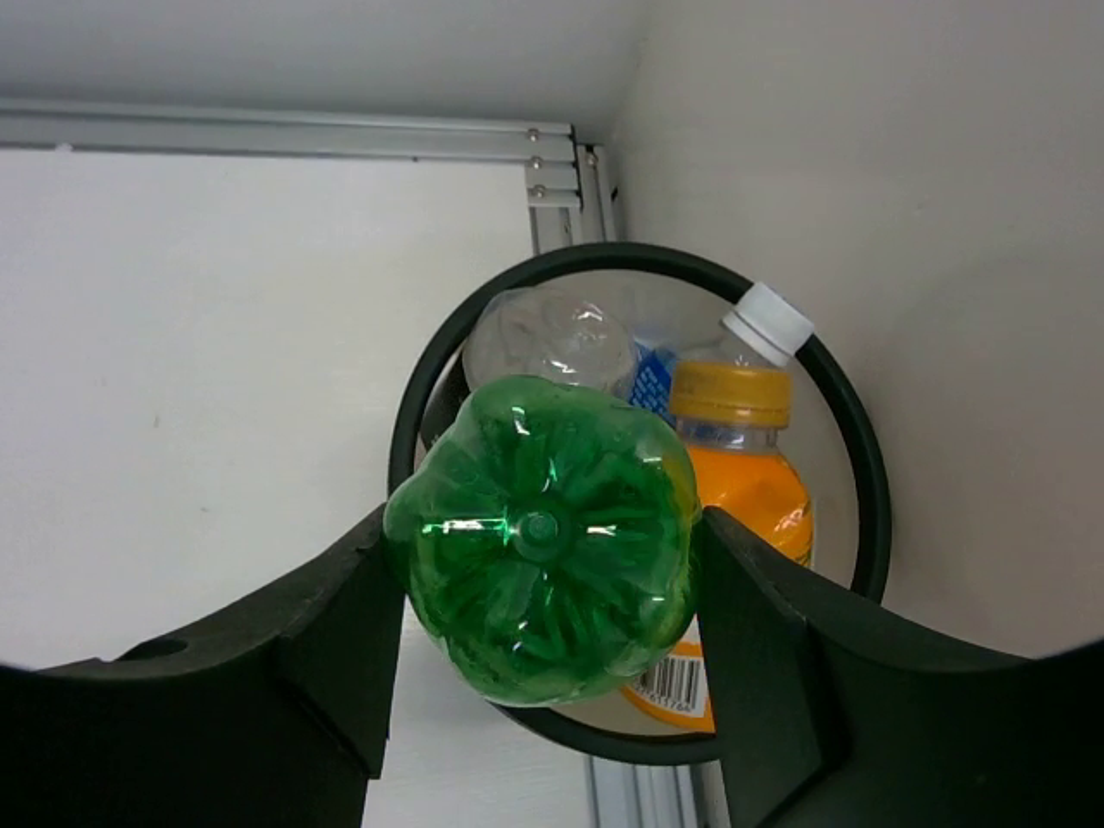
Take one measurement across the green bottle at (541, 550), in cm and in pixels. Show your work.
Actual span ~ 5.8 cm
Opposite edges: (443, 648), (667, 425)
Span in pixels = sqrt((667 - 443)**2 + (648 - 425)**2) = 316 px
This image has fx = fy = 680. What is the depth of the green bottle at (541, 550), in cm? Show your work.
Depth = focal length * actual span / span in pixels = 680 * 5.8 / 316 = 12.5 cm
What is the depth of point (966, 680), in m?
0.049
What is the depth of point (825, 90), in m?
0.321
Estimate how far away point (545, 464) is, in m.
0.121
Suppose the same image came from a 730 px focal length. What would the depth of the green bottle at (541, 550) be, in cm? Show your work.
Depth = focal length * actual span / span in pixels = 730 * 5.8 / 316 = 13.4 cm
